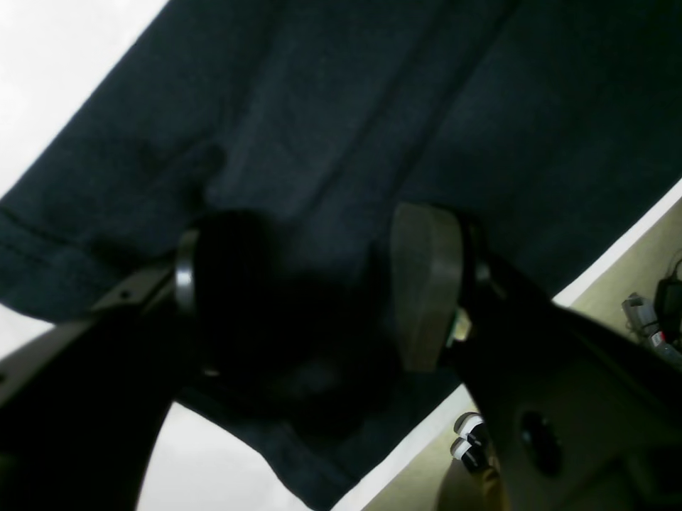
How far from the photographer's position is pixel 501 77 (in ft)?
0.40

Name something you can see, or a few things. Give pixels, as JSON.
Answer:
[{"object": "shirt", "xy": [361, 107]}]

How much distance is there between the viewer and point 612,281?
1.17 m

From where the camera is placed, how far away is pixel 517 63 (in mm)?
122

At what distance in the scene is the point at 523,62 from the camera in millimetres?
122
